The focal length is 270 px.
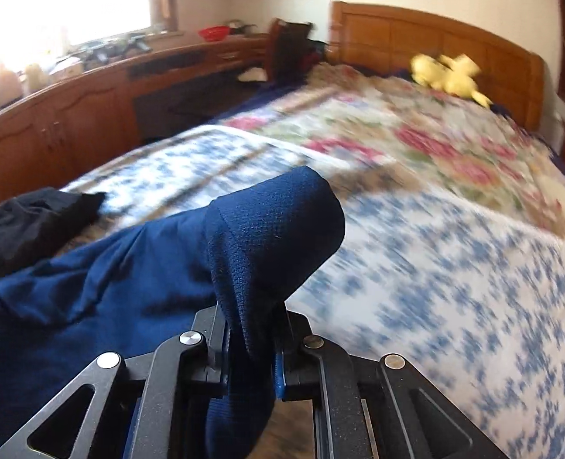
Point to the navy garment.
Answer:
[82, 290]

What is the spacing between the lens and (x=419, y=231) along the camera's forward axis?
1.358 ft

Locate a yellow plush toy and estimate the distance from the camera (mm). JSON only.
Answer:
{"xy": [449, 74], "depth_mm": 1042}

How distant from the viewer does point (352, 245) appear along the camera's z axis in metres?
0.391

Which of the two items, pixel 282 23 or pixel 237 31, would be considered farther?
pixel 237 31

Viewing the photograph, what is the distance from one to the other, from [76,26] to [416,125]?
5.625 ft

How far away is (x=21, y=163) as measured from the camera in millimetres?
566

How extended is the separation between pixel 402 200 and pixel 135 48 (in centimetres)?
132.3

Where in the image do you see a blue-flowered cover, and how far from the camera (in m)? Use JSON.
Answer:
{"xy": [453, 268], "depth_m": 0.350}

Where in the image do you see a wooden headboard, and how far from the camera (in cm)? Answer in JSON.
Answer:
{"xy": [431, 37], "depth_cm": 108.0}

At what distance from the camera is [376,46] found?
1.268 meters

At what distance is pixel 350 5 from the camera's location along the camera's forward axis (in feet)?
3.945

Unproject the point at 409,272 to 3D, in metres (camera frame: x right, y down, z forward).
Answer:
(0.181, 0.062, 0.349)

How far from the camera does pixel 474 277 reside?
1.100 feet

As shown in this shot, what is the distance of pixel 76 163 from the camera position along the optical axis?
2.565ft

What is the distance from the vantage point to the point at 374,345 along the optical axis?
0.271 metres

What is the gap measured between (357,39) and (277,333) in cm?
176.5

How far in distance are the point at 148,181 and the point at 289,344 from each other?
528 mm

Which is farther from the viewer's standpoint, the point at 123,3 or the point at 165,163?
the point at 123,3

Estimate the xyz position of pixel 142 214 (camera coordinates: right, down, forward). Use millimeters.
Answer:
(-235, -23, 411)

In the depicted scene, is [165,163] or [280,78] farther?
[280,78]
